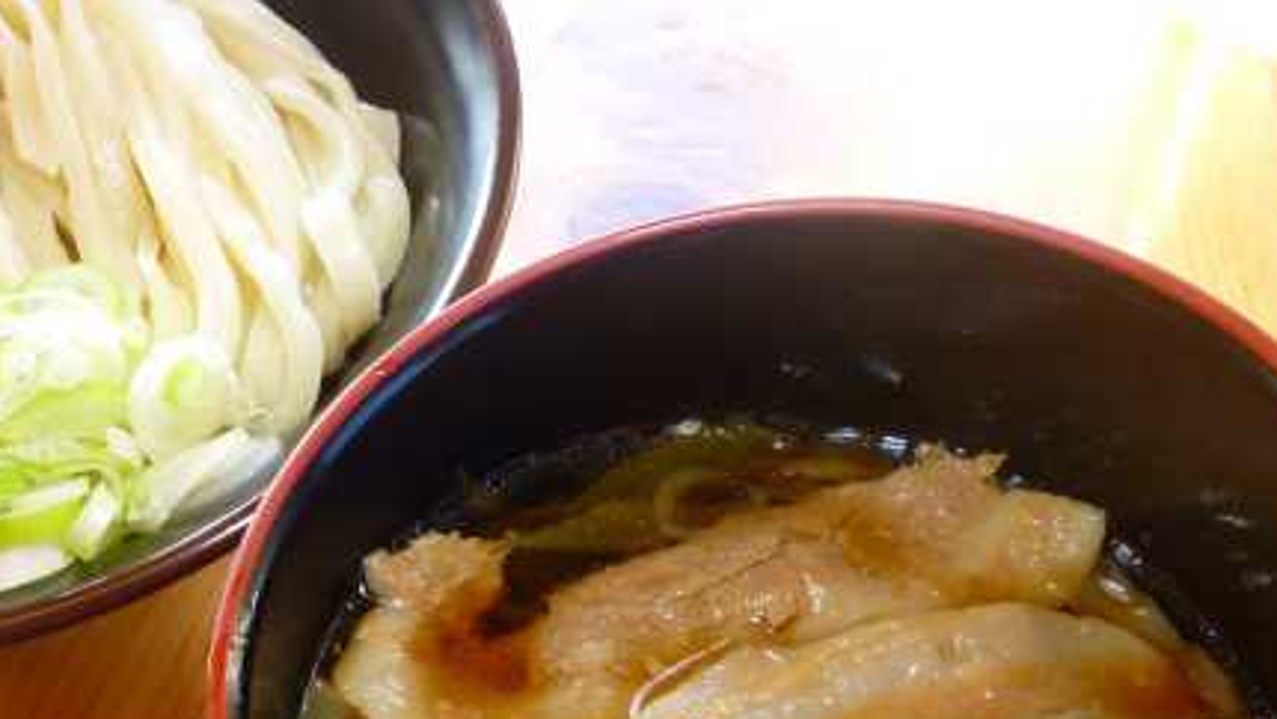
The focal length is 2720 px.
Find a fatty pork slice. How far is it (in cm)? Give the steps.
Location: (684, 613)
Endpoints: (345, 696), (1100, 512)
Size in pixels = √((1100 − 345)² + (696 − 512)²) = 777 px
Real size ≈ 8.0 cm
Distance = focal length × real size / size in pixels = 2720 × 8.0 / 777 = 28.0 cm
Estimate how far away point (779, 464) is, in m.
0.302
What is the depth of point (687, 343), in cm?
29.5
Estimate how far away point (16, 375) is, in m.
0.328
